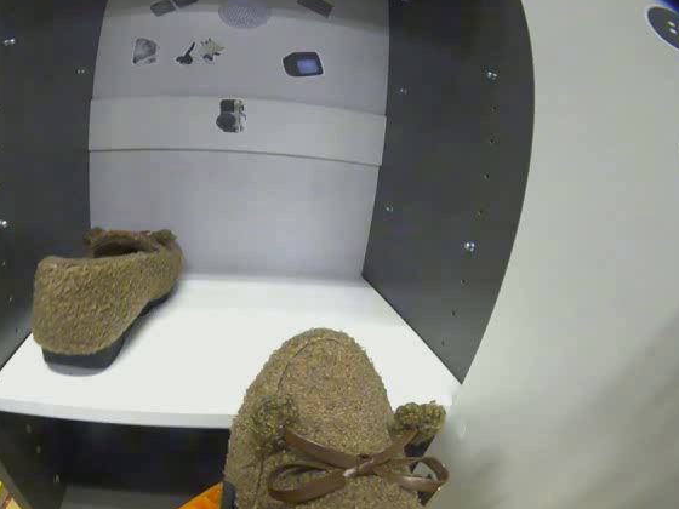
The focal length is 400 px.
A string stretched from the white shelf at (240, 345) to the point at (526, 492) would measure 0.229 m.
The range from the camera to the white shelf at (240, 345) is 0.283 m.
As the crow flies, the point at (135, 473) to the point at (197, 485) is 0.069 m.
